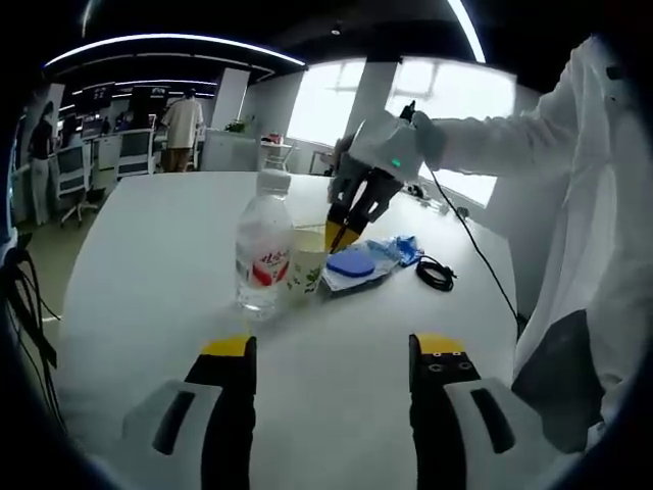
Q1. Would you say the paper cup at 304,261 is behind the blue plastic packet at 362,263, depth-wise, from the camera's view?
A1. No.

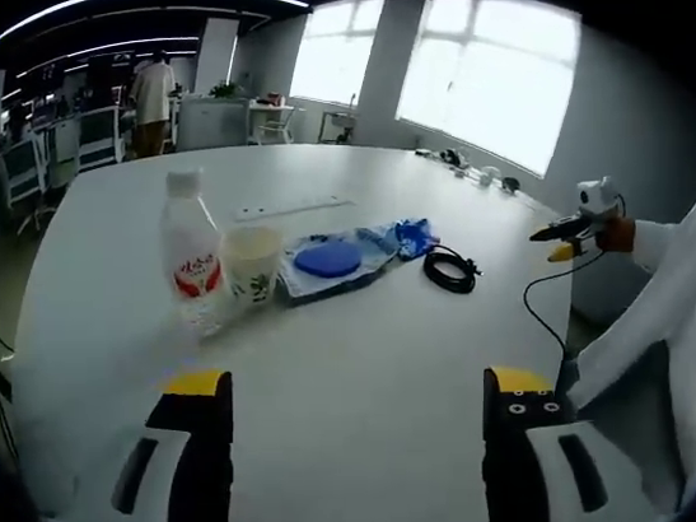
Q2. Would you say the red label at 187,282 is behind the blue bag at 409,237, depth-wise, from the camera's view?
A2. No.

